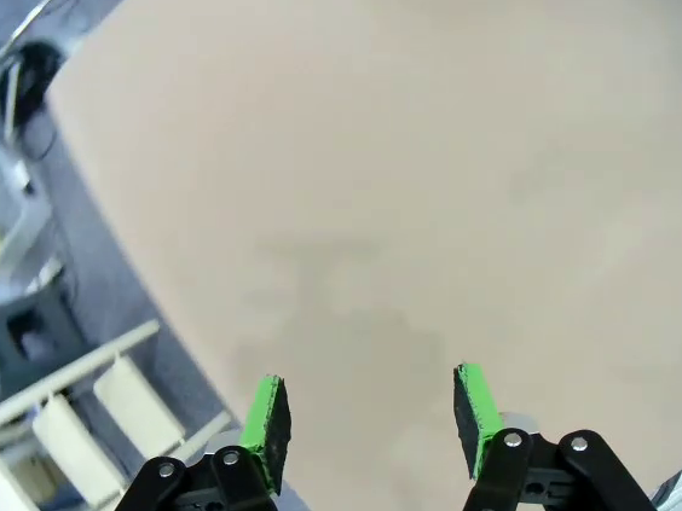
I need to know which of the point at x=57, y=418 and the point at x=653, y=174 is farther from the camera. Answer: the point at x=57, y=418
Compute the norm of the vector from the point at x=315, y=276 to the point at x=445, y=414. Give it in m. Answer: about 0.13 m
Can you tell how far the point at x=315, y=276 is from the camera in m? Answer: about 0.30 m
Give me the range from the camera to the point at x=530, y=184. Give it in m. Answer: about 0.26 m
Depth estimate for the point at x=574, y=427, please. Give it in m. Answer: about 0.27 m
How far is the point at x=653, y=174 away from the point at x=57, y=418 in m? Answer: about 1.36 m
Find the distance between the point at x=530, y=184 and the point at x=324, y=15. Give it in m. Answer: about 0.18 m
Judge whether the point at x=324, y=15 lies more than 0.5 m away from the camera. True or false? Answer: false
